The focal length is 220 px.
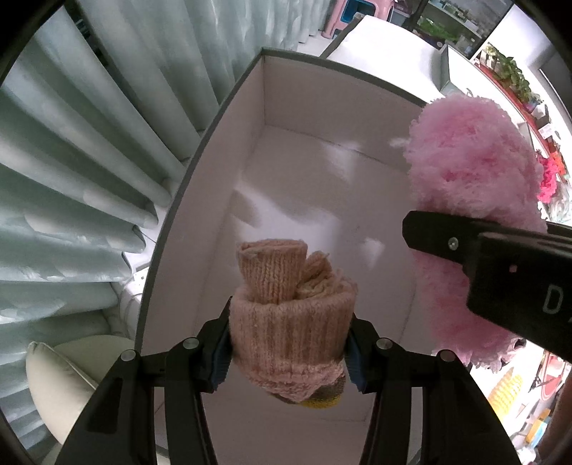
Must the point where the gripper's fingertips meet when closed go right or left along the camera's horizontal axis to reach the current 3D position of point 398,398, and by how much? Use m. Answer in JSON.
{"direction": "right", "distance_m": 0.033}

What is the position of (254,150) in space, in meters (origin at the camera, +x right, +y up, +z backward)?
(-0.031, 0.089, -0.199)

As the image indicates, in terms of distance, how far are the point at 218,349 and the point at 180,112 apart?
64.9 cm

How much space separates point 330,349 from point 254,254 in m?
0.048

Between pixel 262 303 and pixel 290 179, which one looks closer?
pixel 262 303

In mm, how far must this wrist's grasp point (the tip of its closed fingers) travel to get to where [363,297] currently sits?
88

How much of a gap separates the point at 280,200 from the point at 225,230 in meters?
0.054

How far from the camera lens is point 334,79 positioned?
0.438ft

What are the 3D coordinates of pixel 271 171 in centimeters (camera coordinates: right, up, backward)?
(-1.4, 6.6, -19.6)

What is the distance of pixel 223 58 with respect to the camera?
498mm

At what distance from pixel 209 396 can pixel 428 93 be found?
0.478 meters

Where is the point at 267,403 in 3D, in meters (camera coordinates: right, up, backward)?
(-0.017, -0.146, -0.163)

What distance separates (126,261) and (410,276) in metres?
0.856

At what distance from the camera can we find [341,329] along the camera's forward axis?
8.1cm

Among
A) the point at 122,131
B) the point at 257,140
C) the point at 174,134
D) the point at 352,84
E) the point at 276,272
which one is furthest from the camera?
the point at 174,134

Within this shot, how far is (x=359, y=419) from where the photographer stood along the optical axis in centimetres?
16.3

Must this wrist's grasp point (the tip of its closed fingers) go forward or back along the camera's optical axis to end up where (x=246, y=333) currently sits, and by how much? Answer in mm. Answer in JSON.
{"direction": "back", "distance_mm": 51}

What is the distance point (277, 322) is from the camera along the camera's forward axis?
2.97 inches

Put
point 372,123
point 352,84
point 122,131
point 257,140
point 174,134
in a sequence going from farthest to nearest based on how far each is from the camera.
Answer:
1. point 174,134
2. point 122,131
3. point 257,140
4. point 372,123
5. point 352,84

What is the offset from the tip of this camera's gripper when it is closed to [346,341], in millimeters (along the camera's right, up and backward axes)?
(27, -8, 43)

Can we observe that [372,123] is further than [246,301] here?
Yes

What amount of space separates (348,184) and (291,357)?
16.6 centimetres

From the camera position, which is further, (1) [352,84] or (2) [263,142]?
(2) [263,142]

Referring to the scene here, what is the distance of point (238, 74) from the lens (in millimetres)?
660

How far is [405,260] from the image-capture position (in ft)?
0.621

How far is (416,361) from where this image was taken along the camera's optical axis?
66 millimetres

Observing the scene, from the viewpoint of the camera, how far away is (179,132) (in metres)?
0.569
